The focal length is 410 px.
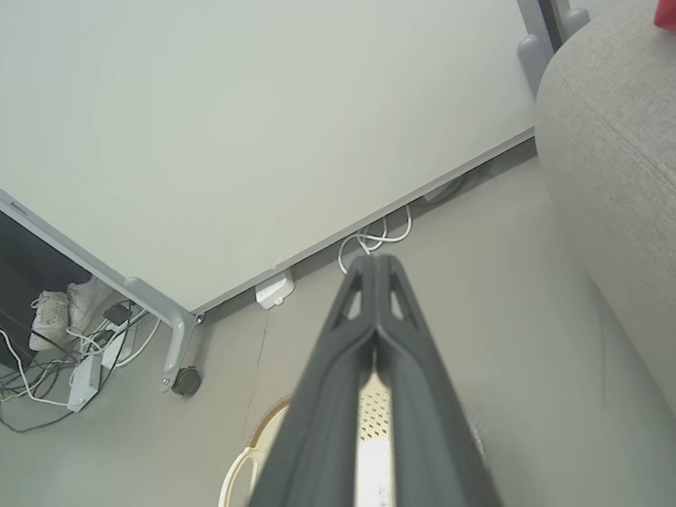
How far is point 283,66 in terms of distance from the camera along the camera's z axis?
0.663 m

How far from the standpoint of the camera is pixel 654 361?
0.951 ft

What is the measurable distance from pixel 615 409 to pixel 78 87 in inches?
35.84

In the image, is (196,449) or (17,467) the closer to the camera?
(196,449)

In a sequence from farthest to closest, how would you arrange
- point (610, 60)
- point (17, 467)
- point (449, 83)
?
point (17, 467), point (449, 83), point (610, 60)

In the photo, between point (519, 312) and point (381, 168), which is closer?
point (519, 312)

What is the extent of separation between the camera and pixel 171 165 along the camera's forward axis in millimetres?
784

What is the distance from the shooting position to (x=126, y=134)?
0.744 metres

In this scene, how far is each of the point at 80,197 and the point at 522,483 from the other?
0.893m

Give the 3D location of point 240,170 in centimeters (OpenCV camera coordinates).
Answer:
(-18.4, -15.8, 79.0)

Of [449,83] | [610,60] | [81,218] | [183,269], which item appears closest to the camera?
[610,60]

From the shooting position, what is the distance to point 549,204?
692 millimetres

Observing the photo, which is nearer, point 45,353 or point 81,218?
point 81,218

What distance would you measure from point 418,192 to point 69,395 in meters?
1.251

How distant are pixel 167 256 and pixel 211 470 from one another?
448 millimetres

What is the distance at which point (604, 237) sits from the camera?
0.301 metres

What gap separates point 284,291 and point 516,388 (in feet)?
1.960

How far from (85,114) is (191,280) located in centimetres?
41.2

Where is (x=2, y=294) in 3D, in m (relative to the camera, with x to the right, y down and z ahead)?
(-1.193, 0.144, 1.528)

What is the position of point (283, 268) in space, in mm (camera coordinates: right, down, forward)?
(-126, 34, 961)

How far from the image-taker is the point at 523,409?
512 mm

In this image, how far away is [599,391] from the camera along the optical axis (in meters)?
0.469

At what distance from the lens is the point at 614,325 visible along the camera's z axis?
0.503 meters
